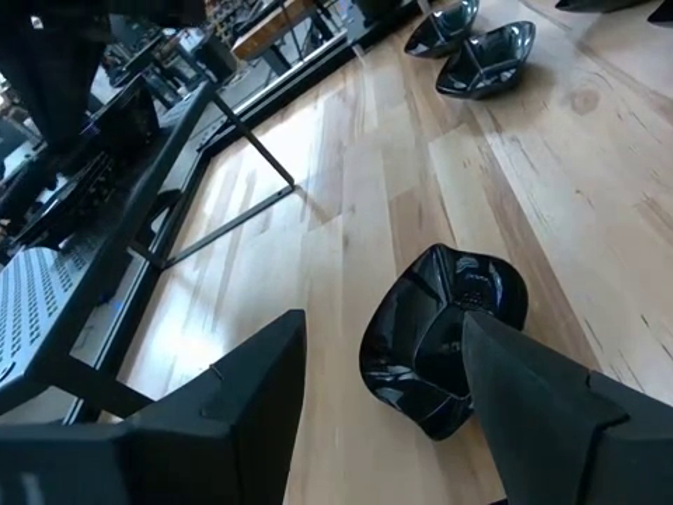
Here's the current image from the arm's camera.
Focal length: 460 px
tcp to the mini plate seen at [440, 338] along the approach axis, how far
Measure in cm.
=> about 11.3 centimetres
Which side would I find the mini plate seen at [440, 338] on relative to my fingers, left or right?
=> right
